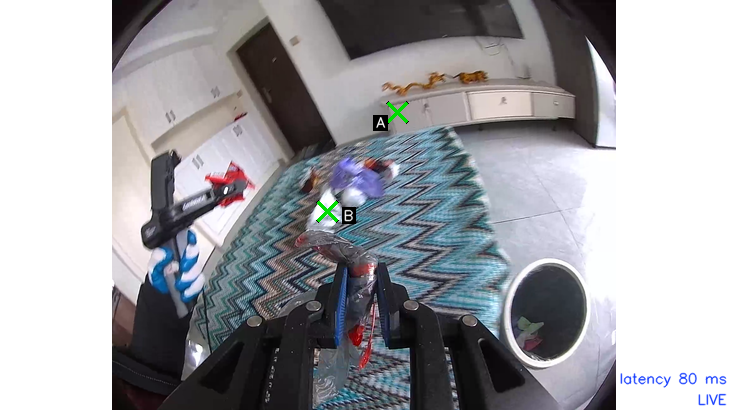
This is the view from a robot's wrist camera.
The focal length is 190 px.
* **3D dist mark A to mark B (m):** 1.237
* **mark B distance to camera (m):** 0.297
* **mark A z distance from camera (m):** 1.226
